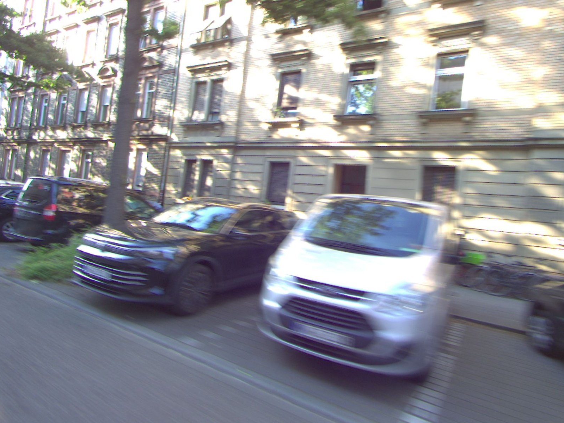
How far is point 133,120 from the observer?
24.0 feet

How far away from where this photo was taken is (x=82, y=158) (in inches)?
830

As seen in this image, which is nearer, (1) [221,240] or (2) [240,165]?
(1) [221,240]

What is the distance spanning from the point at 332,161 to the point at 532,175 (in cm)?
601

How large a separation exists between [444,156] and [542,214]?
301 centimetres

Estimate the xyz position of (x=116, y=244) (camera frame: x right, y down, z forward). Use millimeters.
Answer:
(-2100, 408, 4559)

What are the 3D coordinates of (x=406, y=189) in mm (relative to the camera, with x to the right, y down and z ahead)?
(3982, -689, 10873)

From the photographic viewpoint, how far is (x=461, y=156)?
10117 mm

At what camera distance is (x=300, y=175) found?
13046 millimetres

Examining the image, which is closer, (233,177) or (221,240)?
(221,240)

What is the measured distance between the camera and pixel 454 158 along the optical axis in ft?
33.5

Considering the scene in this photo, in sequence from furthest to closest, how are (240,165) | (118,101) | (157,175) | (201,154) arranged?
(157,175) > (201,154) > (240,165) > (118,101)

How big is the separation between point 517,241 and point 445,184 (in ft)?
8.19

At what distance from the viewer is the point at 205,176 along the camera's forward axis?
15.7 metres

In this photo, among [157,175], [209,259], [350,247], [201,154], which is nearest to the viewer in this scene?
[350,247]

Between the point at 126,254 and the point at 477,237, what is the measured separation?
921 centimetres

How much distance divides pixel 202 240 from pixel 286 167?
29.2 feet

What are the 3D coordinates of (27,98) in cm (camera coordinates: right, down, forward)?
(-1717, -733, 2483)

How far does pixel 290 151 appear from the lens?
1332 cm

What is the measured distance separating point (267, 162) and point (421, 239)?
968 centimetres

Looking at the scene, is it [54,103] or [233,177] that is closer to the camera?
[233,177]

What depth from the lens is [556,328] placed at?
4.52 m

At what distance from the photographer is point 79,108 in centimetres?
2185
